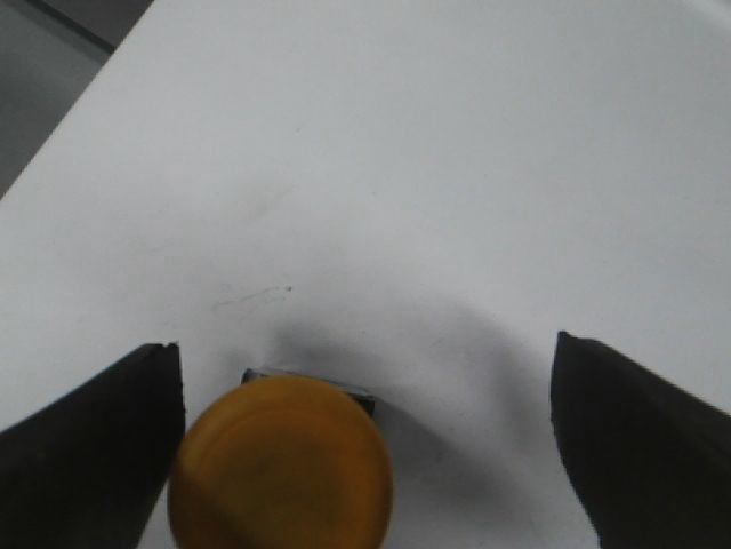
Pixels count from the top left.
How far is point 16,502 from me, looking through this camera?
61 mm or so.
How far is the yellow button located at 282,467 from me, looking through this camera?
96 mm or so.
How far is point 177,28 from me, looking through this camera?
190 mm or so.
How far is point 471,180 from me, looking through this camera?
186 mm or so.
